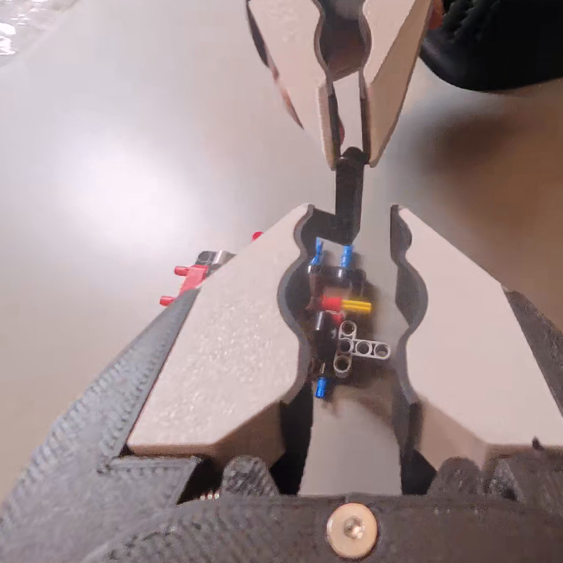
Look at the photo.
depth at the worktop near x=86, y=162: 12 in
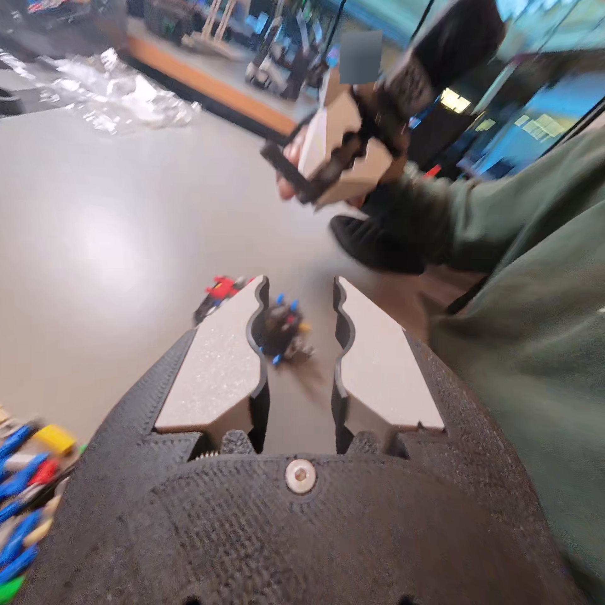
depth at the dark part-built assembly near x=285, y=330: 8 in
